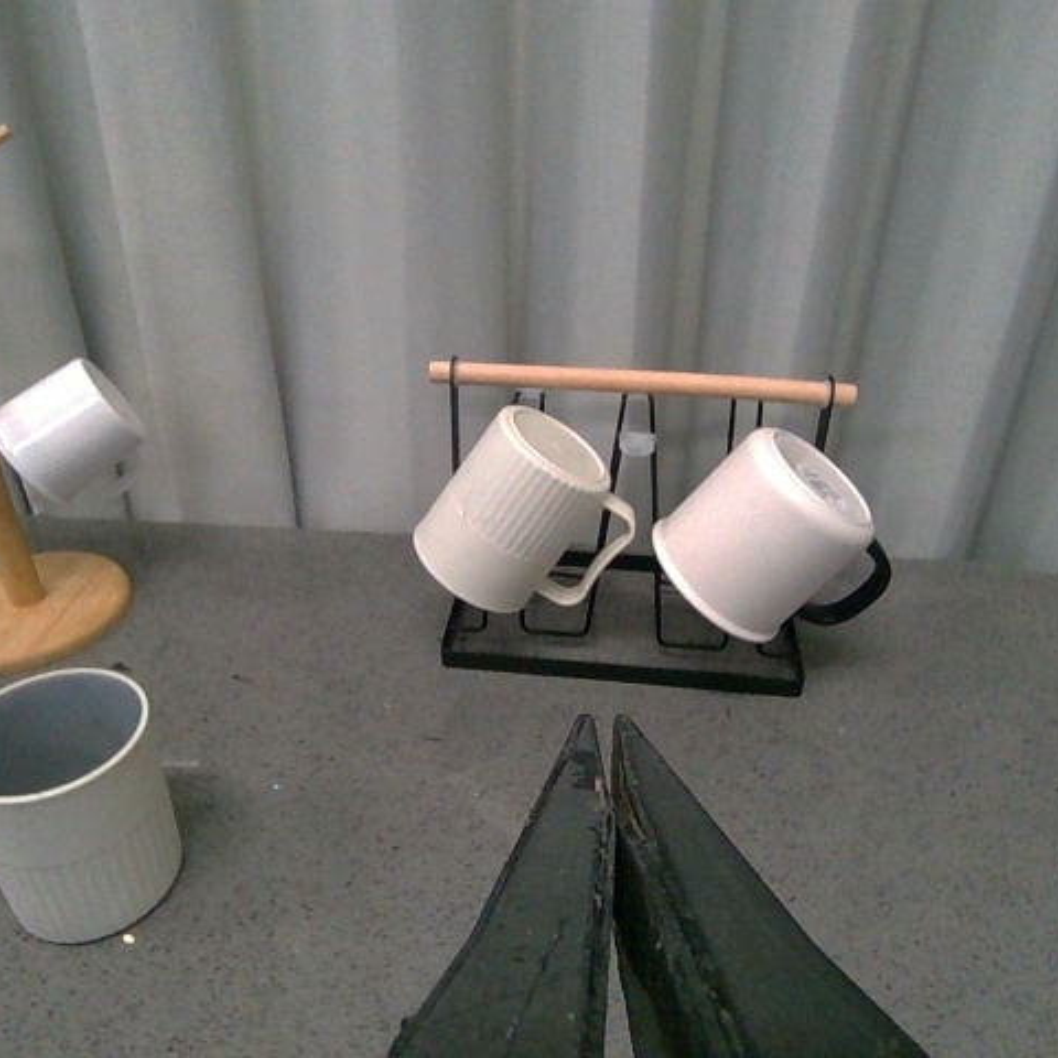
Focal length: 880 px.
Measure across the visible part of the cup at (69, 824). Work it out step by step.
True size ≈ 11.9 cm
Endpoints: (0, 690), (122, 927)
Size in pixels = √((122 − 0)² + (927 − 690)²) = 267 px
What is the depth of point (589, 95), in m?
0.541
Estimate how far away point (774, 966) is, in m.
0.063
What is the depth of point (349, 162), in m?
0.564
